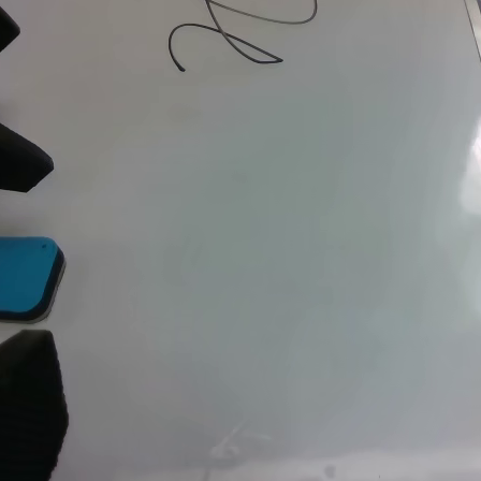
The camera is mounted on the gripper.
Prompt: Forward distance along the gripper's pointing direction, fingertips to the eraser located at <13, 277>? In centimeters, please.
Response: About 27.4 cm

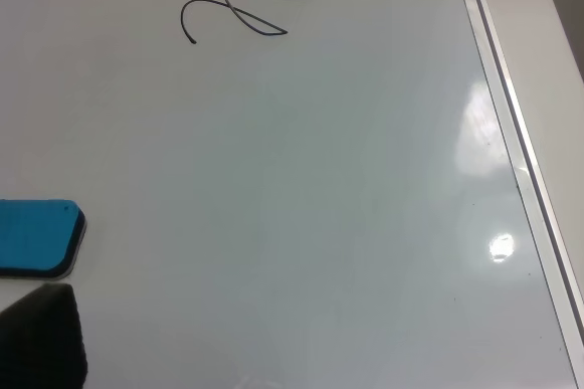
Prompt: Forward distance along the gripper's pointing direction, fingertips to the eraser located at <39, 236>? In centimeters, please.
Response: About 27.7 cm

